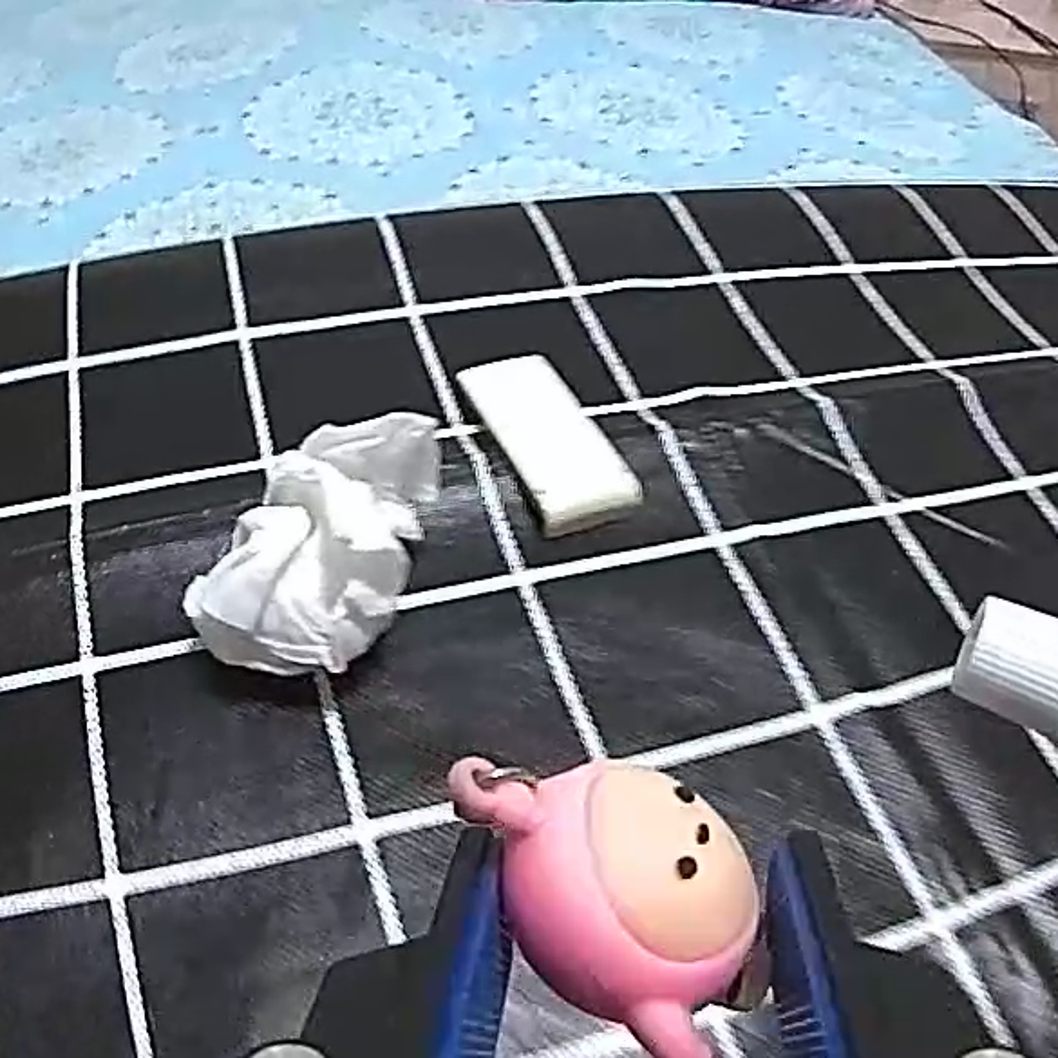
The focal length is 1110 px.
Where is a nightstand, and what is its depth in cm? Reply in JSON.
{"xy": [1004, 60], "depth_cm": 164.4}
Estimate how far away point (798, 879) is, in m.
0.111
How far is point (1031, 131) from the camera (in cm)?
128.3
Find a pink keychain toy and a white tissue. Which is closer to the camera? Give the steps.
Pink keychain toy: at (632, 892), depth ≈ 10.3 cm
White tissue: at (311, 583), depth ≈ 20.4 cm
Depths: 10.3 < 20.4
Closer: pink keychain toy
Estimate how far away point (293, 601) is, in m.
0.202
